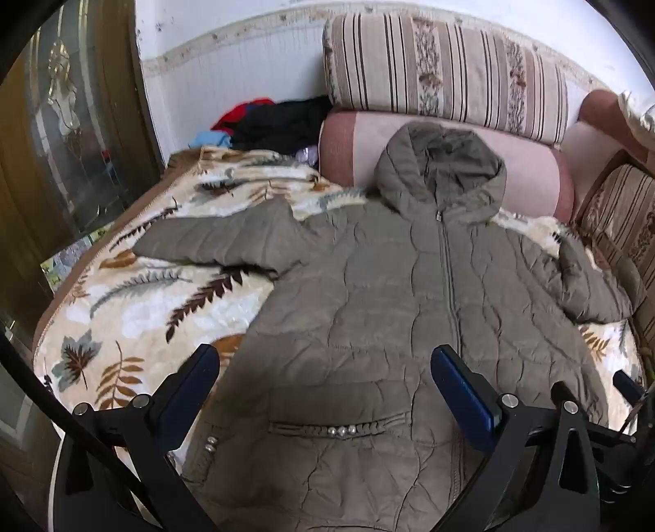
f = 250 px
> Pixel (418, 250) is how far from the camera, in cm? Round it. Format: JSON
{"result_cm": 39}
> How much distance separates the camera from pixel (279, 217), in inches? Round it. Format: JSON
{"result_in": 15}
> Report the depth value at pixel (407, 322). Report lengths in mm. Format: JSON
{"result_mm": 294}
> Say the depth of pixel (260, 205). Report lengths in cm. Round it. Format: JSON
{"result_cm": 43}
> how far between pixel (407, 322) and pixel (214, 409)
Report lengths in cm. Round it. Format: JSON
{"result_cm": 25}
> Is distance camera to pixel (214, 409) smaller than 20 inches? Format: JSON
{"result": true}
